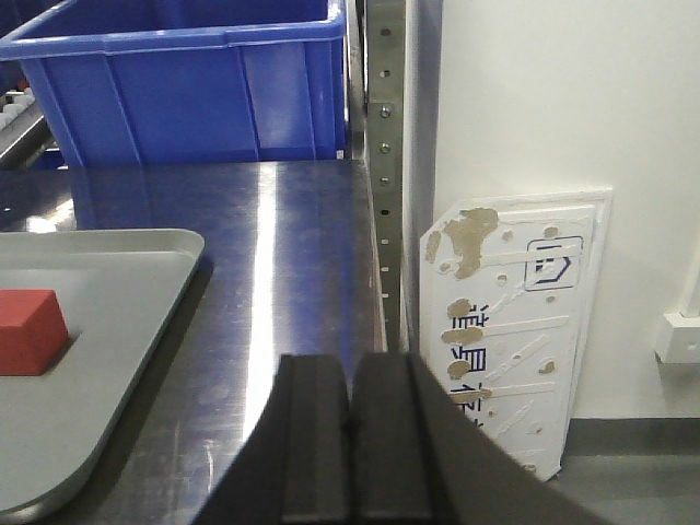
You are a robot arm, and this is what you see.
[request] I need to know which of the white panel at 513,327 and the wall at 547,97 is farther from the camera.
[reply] the white panel
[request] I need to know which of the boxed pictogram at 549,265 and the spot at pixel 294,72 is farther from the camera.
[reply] the boxed pictogram at 549,265
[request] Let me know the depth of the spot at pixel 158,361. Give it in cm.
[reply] 31.6cm
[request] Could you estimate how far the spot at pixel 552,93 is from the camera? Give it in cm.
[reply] 77.8cm
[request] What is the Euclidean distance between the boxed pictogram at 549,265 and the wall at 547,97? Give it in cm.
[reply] 26.4cm
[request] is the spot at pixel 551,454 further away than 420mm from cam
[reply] yes
